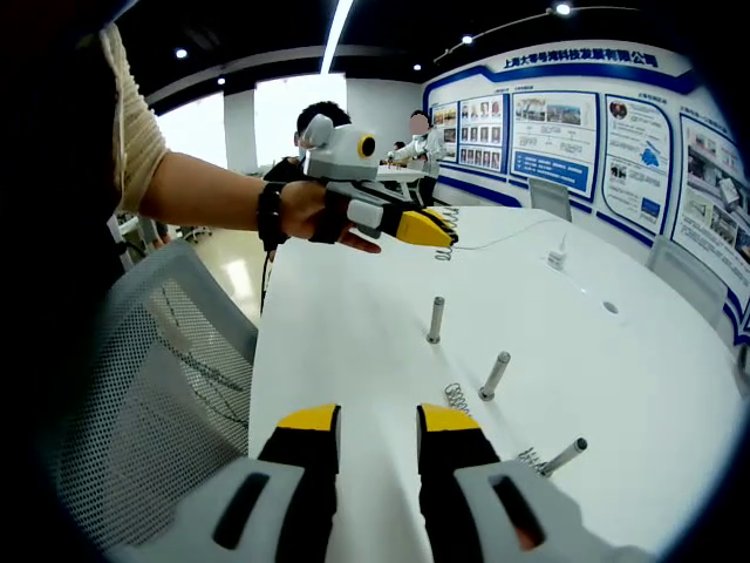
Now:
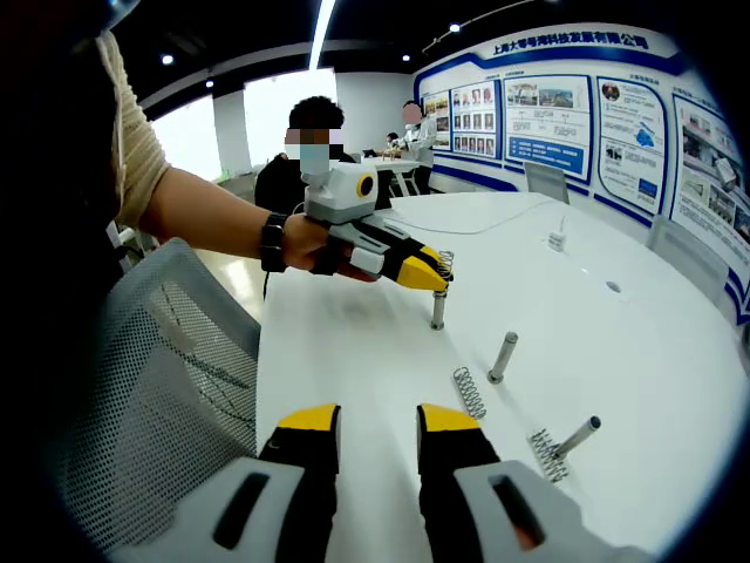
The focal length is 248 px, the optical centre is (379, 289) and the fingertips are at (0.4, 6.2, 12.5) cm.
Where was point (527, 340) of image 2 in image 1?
[520, 359]
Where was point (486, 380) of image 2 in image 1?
[478, 397]
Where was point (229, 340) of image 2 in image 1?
[226, 343]
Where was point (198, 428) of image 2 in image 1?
[191, 428]
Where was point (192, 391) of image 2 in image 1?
[188, 391]
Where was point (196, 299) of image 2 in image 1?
[195, 300]
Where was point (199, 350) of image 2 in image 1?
[196, 351]
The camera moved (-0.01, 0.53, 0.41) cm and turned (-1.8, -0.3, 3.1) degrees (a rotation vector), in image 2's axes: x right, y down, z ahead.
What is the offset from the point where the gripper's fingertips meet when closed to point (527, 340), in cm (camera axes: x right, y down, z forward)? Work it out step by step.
Same point in image 1: (520, 359)
Lens distortion: too large to triangulate
Depth by eye: about 24.8 cm
Right of the camera: about 17.4 cm
Down from the camera: about 5.9 cm
Offset = (right, down, depth) - fingertips = (17.4, 5.9, 24.8) - (0.4, 6.2, 12.5) = (17.0, -0.3, 12.3) cm
Between the fingers? no
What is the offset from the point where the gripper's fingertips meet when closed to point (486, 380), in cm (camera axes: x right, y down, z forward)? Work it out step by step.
Same point in image 1: (478, 397)
Lens distortion: too large to triangulate
Depth by eye: about 21.3 cm
Right of the camera: about 10.4 cm
Down from the camera: about 8.8 cm
Offset = (right, down, depth) - fingertips = (10.4, 8.8, 21.3) - (0.4, 6.2, 12.5) = (10.0, 2.6, 8.8) cm
Between the fingers? no
